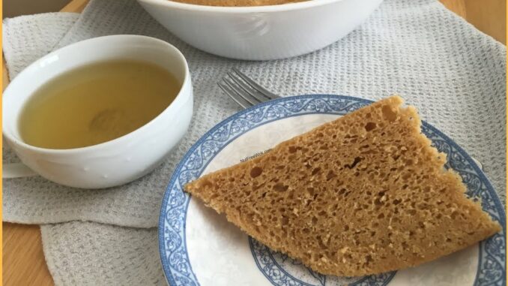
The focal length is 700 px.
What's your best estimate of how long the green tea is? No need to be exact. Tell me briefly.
around 9 centimetres

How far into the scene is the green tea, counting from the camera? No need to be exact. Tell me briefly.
Roughly 37 centimetres.

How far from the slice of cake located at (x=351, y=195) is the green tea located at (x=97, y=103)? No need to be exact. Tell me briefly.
~14 centimetres

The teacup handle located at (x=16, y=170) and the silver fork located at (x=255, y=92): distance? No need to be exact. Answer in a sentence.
That's roughly 14 centimetres.

